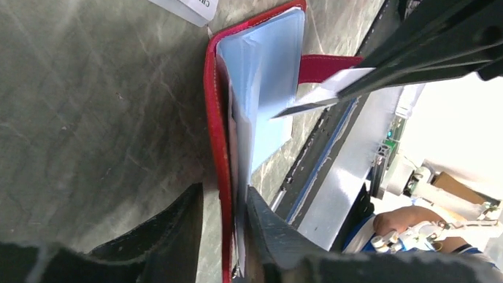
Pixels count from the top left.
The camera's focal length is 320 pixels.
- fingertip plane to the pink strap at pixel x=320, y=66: 100 mm
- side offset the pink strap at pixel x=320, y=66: right 61 mm
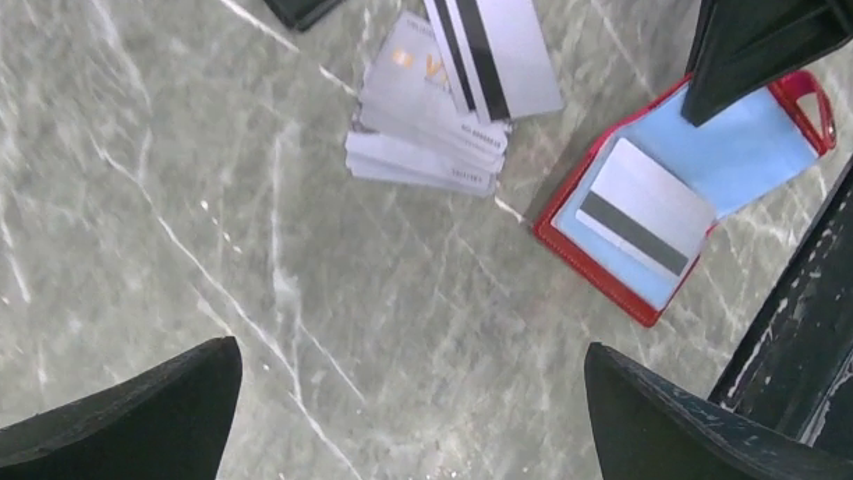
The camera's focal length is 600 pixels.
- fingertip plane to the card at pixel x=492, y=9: 273 mm
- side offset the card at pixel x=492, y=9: right 37 mm
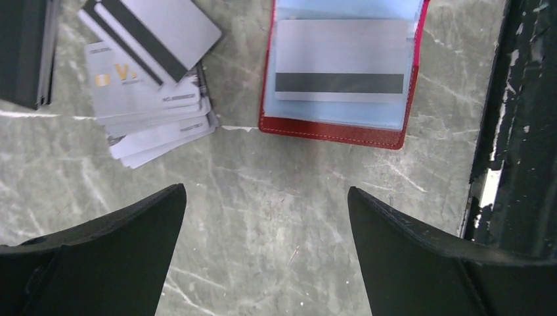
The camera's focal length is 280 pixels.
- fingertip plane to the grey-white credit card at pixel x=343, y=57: 95 mm
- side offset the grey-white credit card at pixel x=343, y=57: right 50 mm
